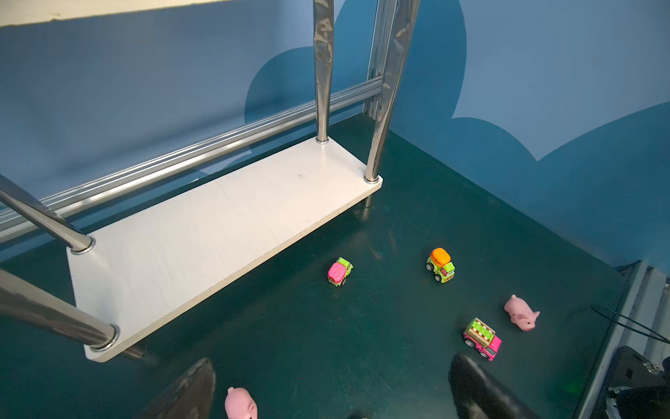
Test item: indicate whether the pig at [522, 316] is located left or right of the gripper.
Right!
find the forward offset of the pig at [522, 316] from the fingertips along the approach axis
About 0.209 m, forward only.
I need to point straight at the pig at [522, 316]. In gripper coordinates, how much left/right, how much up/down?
Go 0.305 m to the right and 0.186 m down.
